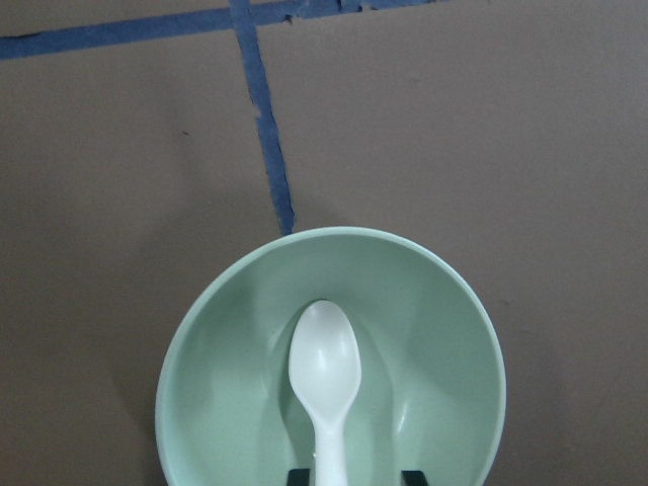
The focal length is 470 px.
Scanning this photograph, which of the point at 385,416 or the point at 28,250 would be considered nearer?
the point at 28,250

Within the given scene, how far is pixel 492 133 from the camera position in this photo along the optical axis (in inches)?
9.81

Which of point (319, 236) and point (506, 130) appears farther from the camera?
point (506, 130)

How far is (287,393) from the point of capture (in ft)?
0.72

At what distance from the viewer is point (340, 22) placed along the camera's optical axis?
232mm

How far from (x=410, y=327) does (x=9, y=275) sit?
179 mm

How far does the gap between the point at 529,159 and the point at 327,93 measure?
0.12 m

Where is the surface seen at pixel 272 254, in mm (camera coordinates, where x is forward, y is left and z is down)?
(178, 20, 3)

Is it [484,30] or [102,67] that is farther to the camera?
[484,30]

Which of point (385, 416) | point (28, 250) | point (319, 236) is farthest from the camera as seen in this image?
point (385, 416)

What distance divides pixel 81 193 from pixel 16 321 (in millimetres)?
62

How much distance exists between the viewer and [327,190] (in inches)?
9.14

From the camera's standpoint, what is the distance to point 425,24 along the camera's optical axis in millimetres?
241

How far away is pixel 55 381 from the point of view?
208 mm

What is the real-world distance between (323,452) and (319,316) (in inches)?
2.33

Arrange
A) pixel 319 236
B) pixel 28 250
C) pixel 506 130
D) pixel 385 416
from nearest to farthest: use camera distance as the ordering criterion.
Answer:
pixel 319 236, pixel 28 250, pixel 385 416, pixel 506 130

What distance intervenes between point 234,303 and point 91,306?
0.232ft

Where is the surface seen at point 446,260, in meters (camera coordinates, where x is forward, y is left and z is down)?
(0.245, -0.063, 0.008)

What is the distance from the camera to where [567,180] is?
0.26m

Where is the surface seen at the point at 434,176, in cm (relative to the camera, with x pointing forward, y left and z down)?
(24.3, -5.7, -3.6)

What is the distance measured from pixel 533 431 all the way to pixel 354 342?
122mm

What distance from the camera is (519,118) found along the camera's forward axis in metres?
0.25

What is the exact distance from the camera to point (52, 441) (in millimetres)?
208
